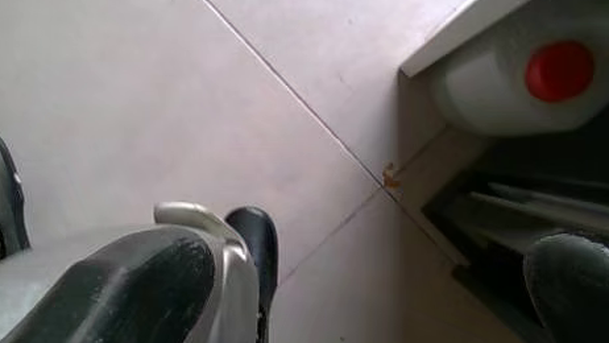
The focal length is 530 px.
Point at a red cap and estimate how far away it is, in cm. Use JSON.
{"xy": [564, 69], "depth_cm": 37.3}
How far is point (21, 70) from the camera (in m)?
0.588
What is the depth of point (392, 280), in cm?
63.8
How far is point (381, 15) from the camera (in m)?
0.604
